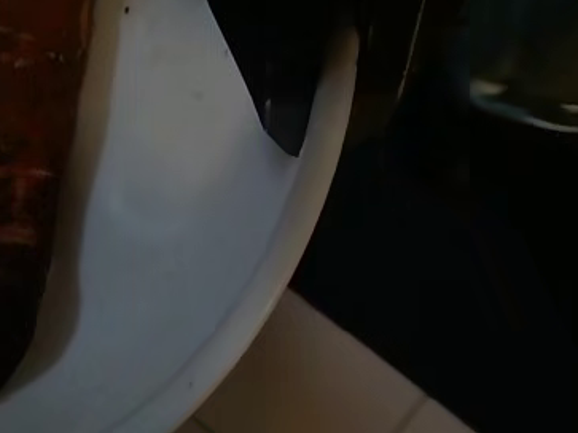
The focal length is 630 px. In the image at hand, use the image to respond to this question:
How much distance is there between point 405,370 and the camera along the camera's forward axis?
67.3 cm

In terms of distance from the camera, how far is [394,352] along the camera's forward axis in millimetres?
673

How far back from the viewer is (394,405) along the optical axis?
0.677 metres

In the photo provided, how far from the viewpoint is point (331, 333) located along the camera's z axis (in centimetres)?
68.4

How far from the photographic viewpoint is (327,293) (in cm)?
68.2

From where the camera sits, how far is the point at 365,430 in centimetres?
68.2

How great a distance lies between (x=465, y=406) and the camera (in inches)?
26.09

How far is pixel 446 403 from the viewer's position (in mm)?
666
